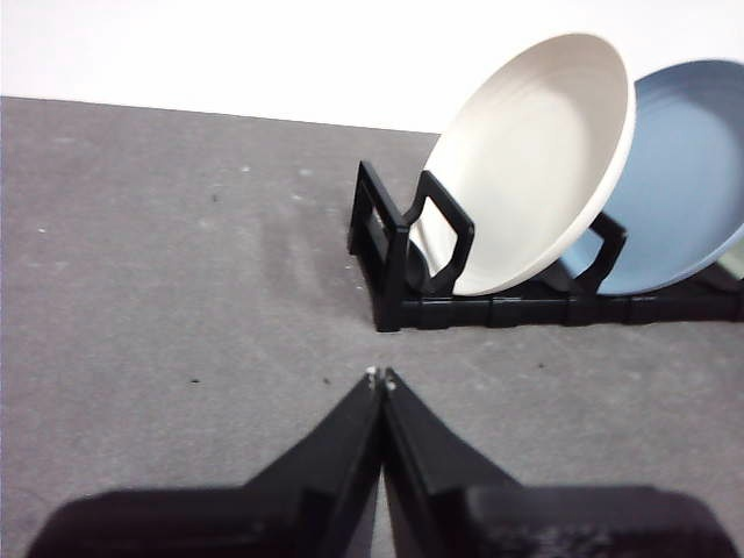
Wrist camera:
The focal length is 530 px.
Pushing the blue plate seen at x=678, y=197 leftward: does that bring it nearer the image centre? Return JSON. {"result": "yes"}
To put the blue plate seen at x=678, y=197 dead centre, is aiming the camera a bit more to the right the correct fix? Return JSON. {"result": "yes"}
